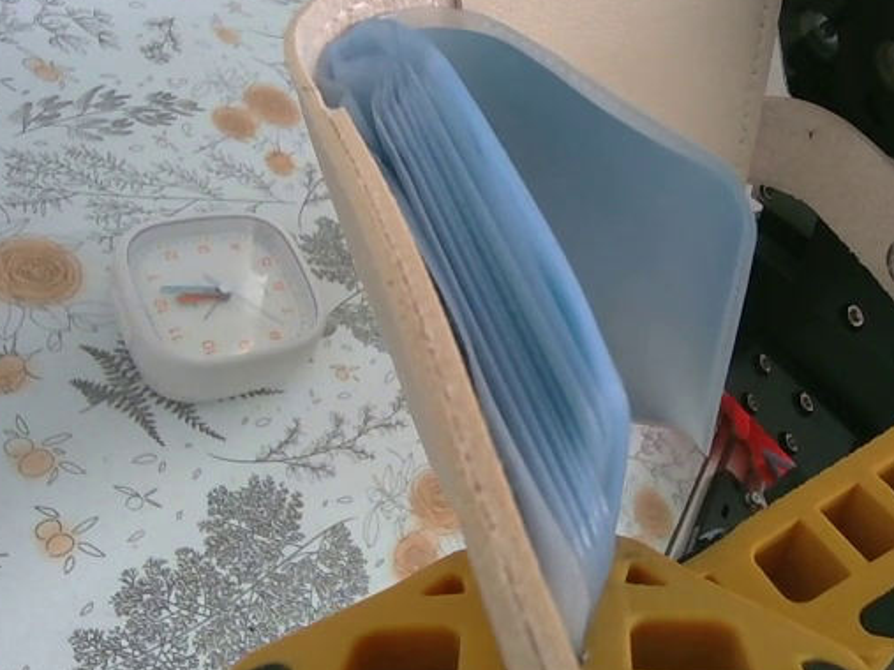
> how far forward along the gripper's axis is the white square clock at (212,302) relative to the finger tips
245 mm
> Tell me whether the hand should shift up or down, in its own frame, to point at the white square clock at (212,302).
down
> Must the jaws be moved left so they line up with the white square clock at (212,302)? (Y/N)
Y
